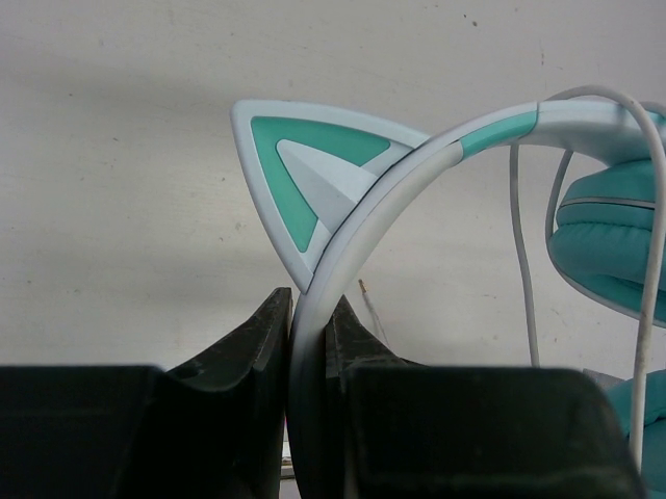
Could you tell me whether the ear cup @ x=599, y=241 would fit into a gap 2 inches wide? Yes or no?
Yes.

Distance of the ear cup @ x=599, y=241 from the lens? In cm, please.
I'd estimate 12.3 centimetres.

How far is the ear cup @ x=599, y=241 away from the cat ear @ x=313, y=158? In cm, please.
The distance is about 9.0 centimetres.

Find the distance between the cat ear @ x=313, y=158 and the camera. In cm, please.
Close to 10.8 centimetres.

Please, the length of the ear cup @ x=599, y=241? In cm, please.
Around 4.2 centimetres, longest side.

